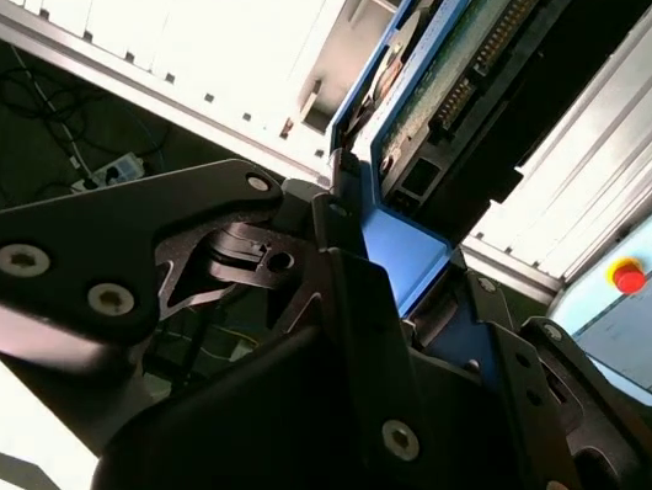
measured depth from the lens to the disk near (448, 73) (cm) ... 12.8
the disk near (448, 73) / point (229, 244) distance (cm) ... 7.3
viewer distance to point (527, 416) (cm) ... 8.3
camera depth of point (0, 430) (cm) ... 7.5
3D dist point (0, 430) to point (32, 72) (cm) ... 152.4
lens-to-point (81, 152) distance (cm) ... 142.6
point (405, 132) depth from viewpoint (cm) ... 14.2
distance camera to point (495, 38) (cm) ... 11.3
